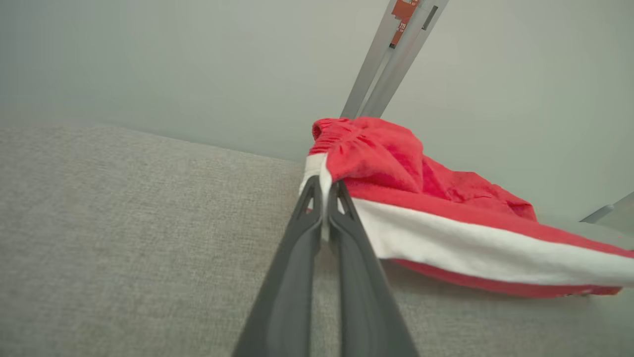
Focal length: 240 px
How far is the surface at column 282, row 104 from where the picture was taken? About 46.0 cm from the camera.
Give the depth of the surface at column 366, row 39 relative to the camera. Somewhere near 38.6 cm.
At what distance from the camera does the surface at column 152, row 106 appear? Roughly 45.7 cm.
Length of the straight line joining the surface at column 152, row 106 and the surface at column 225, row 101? That's roughly 14.3 cm.
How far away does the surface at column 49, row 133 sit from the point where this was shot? Estimated at 16.3 cm.
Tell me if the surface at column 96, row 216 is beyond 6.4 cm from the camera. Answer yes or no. yes
